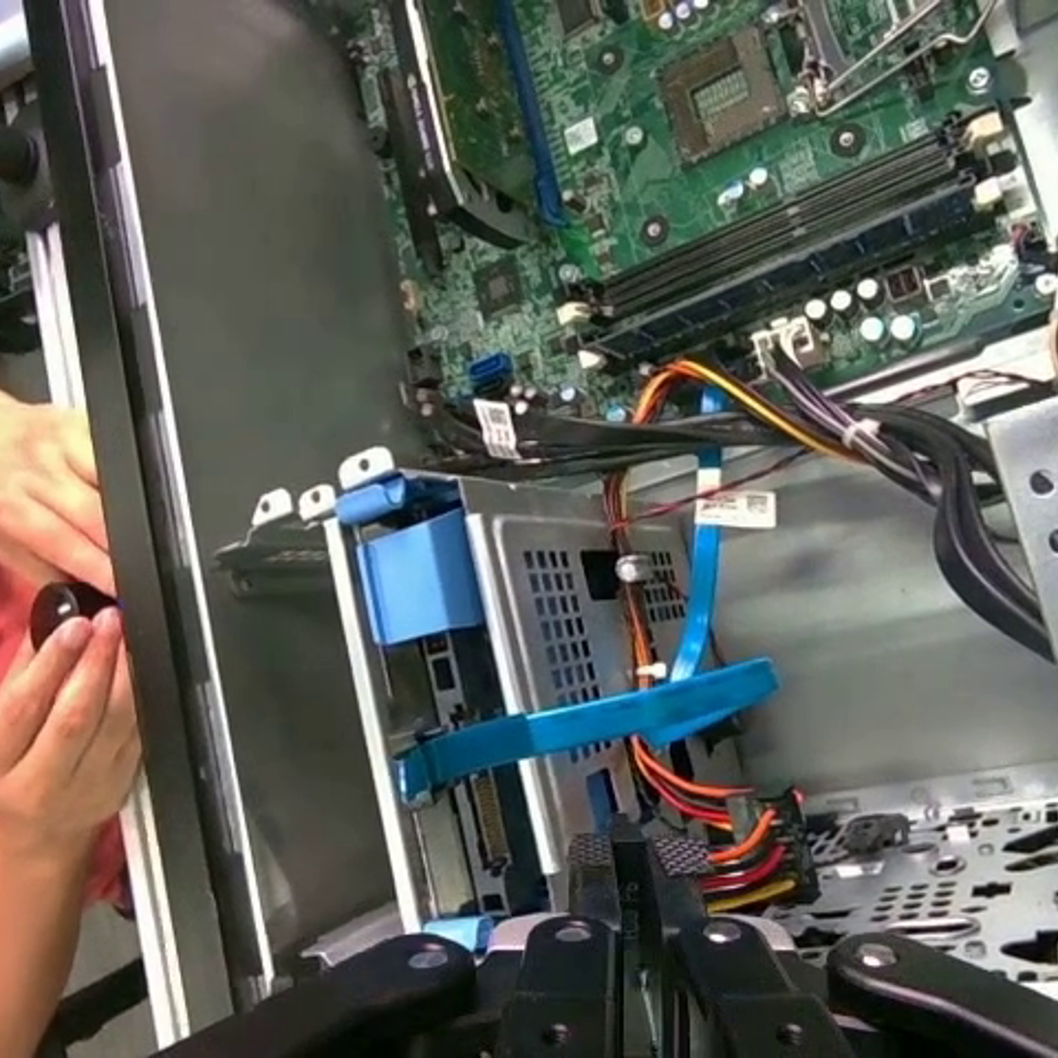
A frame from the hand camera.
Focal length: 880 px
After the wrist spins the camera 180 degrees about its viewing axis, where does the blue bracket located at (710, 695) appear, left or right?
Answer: left
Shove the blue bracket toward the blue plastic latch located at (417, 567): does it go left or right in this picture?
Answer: left
